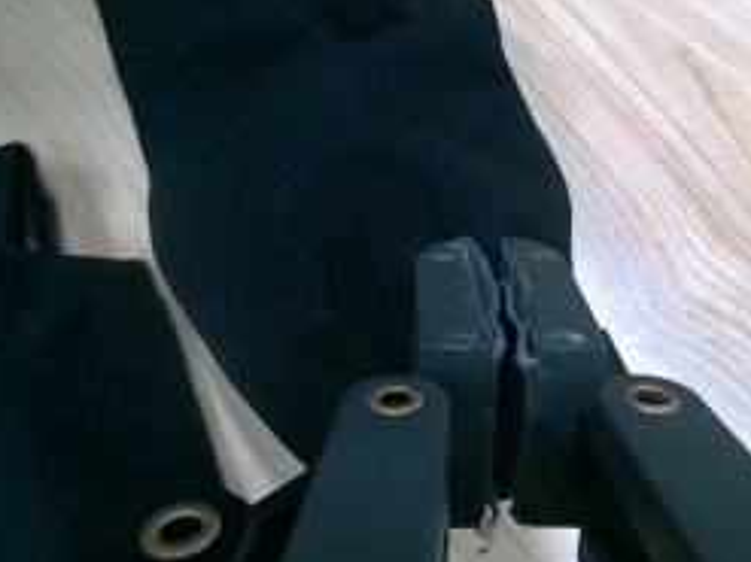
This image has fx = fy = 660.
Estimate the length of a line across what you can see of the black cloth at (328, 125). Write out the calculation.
Real size ≈ 9.2 cm
Endpoints: (149, 200), (500, 55)
Size in pixels = √((500 - 149)² + (200 - 55)²) = 380 px
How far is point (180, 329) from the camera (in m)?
0.153
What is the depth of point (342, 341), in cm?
11.5
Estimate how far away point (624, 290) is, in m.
0.145
